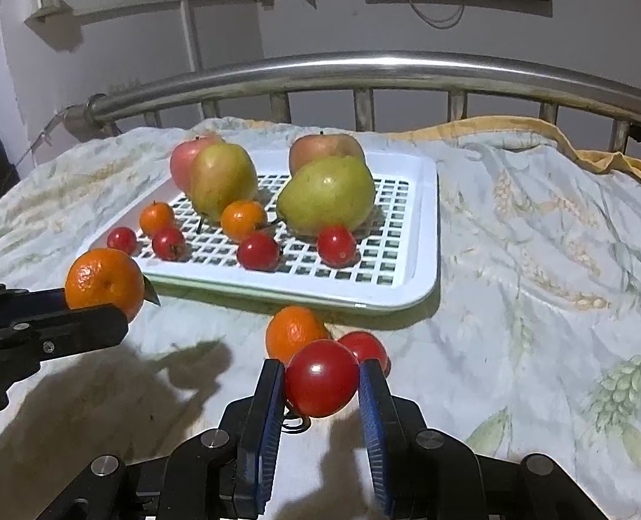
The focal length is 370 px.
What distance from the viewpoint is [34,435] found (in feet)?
0.55

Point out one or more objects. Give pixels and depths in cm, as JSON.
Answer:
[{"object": "loose mandarin", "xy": [294, 334], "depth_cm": 20.4}, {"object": "cherry tomato", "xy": [322, 377], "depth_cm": 11.2}]

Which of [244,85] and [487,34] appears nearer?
[244,85]

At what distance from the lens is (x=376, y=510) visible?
0.461ft

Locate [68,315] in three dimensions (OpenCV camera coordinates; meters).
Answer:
(-0.102, 0.021, 0.121)

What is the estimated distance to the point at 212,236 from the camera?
1.106 ft

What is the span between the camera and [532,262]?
27.0 centimetres

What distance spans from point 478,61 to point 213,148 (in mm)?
383

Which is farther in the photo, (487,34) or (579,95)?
(487,34)

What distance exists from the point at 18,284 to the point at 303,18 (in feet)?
5.04

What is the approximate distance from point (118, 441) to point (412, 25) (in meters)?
1.61

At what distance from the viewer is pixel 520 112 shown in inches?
50.50

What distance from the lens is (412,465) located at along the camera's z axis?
0.07 meters

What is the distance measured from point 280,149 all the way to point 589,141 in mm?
1515

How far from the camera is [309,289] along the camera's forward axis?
0.736ft

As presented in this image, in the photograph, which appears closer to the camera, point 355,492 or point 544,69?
point 355,492

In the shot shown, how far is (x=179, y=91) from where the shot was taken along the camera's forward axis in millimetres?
577

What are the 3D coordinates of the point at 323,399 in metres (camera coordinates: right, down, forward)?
(0.001, 0.045, 0.111)
